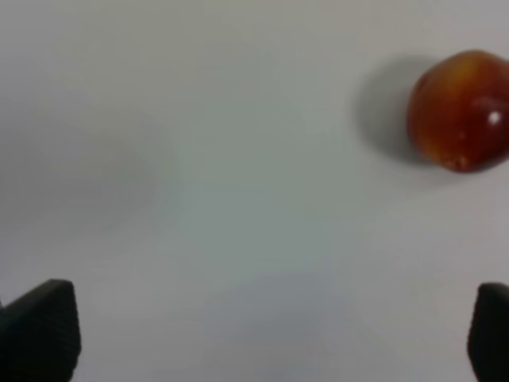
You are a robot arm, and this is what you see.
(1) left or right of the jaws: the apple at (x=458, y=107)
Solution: right
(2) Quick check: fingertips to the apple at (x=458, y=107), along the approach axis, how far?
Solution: 7.0 in
